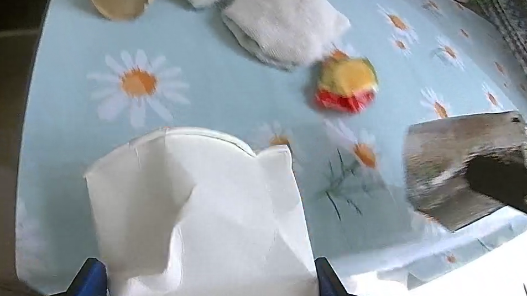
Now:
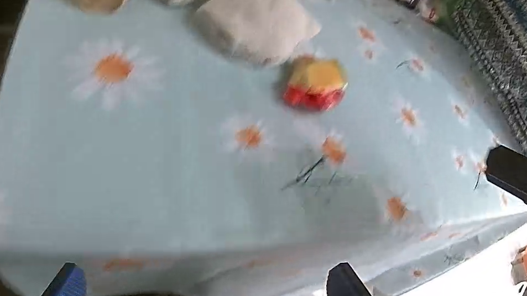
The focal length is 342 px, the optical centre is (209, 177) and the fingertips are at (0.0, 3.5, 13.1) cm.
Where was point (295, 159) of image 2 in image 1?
[328, 165]
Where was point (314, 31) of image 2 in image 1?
[343, 27]
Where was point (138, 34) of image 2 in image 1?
[162, 41]
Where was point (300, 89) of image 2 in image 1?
[331, 92]
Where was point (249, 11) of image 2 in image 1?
[275, 12]
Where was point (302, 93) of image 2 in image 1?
[334, 96]
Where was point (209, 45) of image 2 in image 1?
[236, 48]
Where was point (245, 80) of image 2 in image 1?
[274, 85]
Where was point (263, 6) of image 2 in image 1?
[289, 6]
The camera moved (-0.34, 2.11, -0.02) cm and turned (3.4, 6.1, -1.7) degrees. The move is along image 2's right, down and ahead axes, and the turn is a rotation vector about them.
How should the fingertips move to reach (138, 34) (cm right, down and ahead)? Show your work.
Same point in image 1: (162, 41)
Lens distortion: too large to triangulate
Depth by eye ≈ 24.0 cm
Right of the camera ≈ -5.4 cm
Down from the camera ≈ -10.9 cm
Offset = (right, down, depth) − fingertips = (-5.4, -10.9, 24.0) − (0.0, 3.5, 13.1) = (-5.4, -14.4, 10.9) cm
Between the fingers? no
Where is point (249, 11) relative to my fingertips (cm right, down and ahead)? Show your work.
Same point in image 1: (275, 12)
Lens distortion: noticeable, but triangulation still works here
Corrected for the turn = (275, 12) rotated by (-3.4, -6.1, 1.7) degrees = (241, 40)
Shift in y = 40 − 11 = 29 px
Pixels from centre = 40 − 177 = -137 px
Depth = (focal length × move down − pixels from centre × move ahead) ÷ shift = (342 × 2.11 − (-137) × (-0.02)) ÷ 29 = (721.62 − 2.74) ÷ 29 = 718.88 ÷ 29 = 24.8 cm
Right of the camera ≈ 3.2 cm
Down from the camera ≈ -13.2 cm
Offset = (right, down, depth) − fingertips = (3.2, -13.2, 24.8) − (0.0, 3.5, 13.1) = (3.2, -16.7, 11.7) cm
Between the fingers? no
